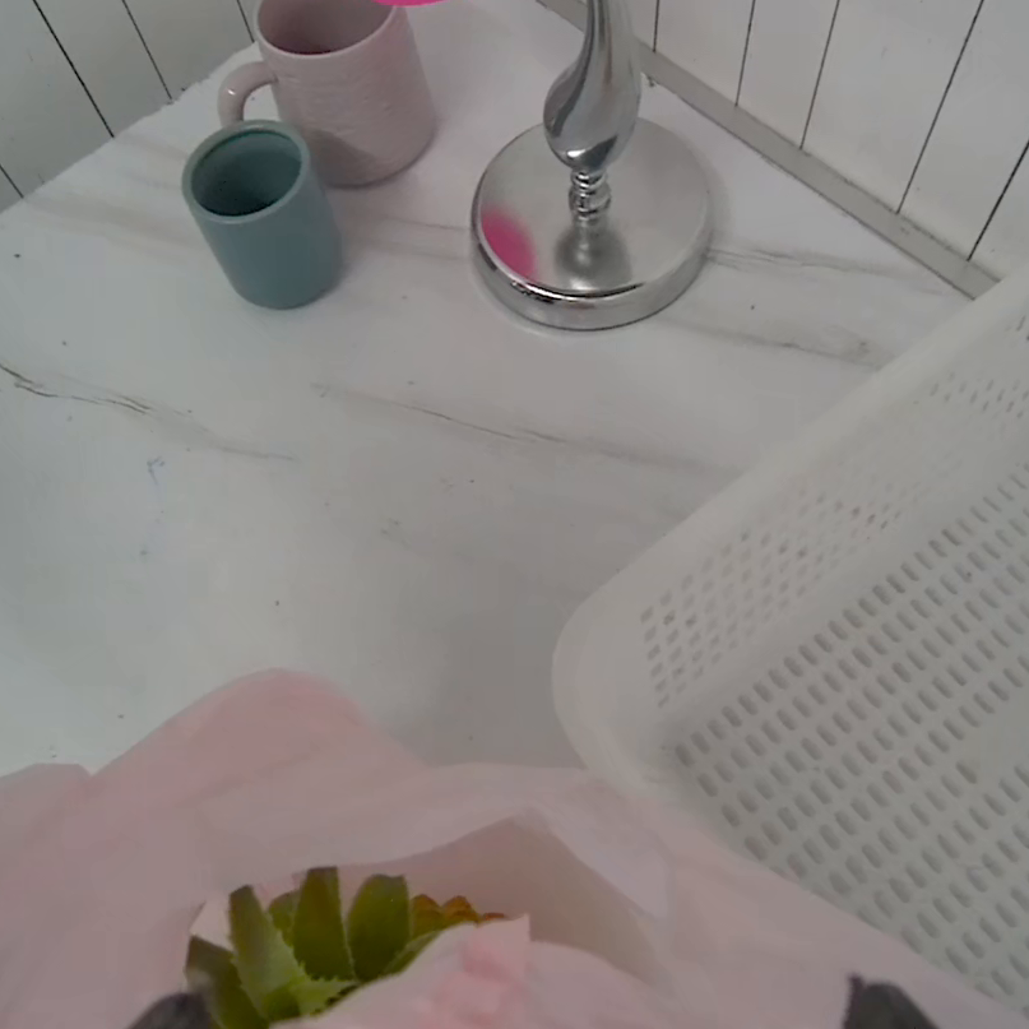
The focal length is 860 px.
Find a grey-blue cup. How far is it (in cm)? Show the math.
Location: (253, 189)
Edge pixels: (205, 238), (324, 193)
Size in the image = √((324 − 205)² + (238 − 193)²) = 127 px
True size ≈ 7.1 cm
Distance = focal length × true size ÷ size in the image = 860 × 7.1 ÷ 127 = 48.1 cm
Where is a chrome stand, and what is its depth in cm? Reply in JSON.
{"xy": [593, 216], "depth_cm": 50.9}
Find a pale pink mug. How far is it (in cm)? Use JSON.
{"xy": [338, 46], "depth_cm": 54.4}
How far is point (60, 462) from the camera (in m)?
0.50
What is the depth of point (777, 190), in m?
0.54
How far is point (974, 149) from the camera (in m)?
0.47
